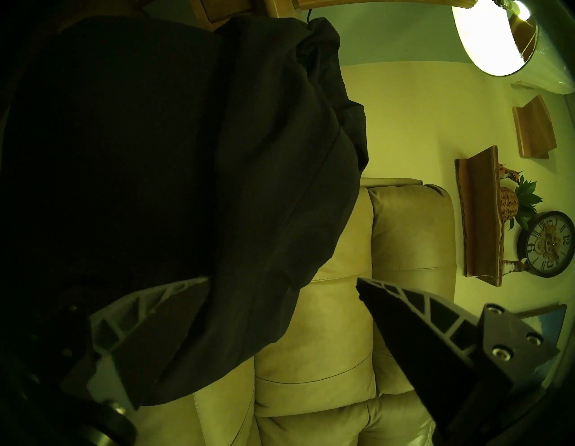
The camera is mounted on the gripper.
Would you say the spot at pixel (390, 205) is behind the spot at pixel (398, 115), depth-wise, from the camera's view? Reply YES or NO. NO
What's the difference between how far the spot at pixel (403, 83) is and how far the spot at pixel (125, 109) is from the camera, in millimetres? 960mm farther.
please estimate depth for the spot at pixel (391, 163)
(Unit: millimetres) Roughly 1119mm.
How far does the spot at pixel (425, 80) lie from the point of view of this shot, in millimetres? Maybe 1060mm.
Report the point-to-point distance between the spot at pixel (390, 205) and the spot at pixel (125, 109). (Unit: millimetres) Estimated: 655mm.
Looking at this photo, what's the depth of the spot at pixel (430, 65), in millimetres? Its depth is about 1047mm.
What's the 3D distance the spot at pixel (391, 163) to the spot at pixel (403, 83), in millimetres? Around 466mm.
